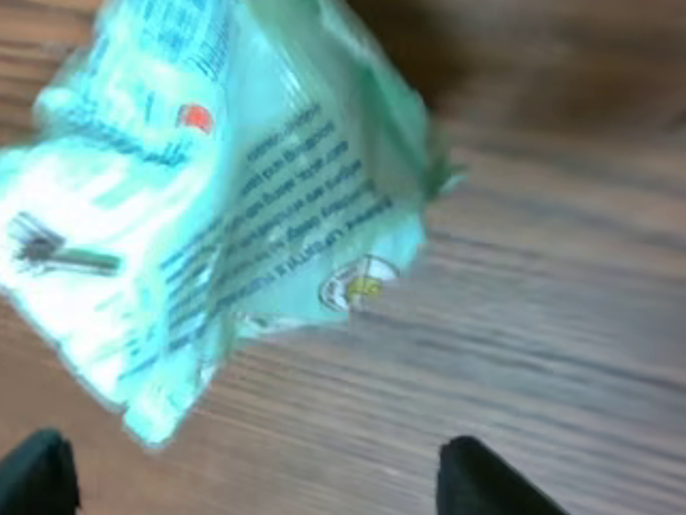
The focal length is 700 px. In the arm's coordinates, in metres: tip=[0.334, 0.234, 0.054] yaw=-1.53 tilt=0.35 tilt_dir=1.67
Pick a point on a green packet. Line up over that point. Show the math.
Green packet: pixel (154, 219)
Spot straight below the gripper: (370, 274)
Error right in the picture: about -0.034 m
Error up in the picture: about 0.018 m
Picture right, in the arm's axes = (cos(yaw), sin(yaw)) = (cos(-1.53), sin(-1.53)) = (0.041, -0.999)
Picture up, in the arm's axes = (-sin(yaw), cos(yaw)) = (0.999, 0.041)
Move = error right * picture right + error up * picture up = -0.034 * (0.041, -0.999) + 0.018 * (0.999, 0.041) = (0.017, 0.035) m
Target = tip + move = (0.334, 0.234) + (0.017, 0.035) = (0.351, 0.269) m
Distance to move = sqrt(0.017^2 + 0.035^2) = 0.039 m
Lined up to begin with (within 0.02 m)? 0.039 >= 0.02, so no
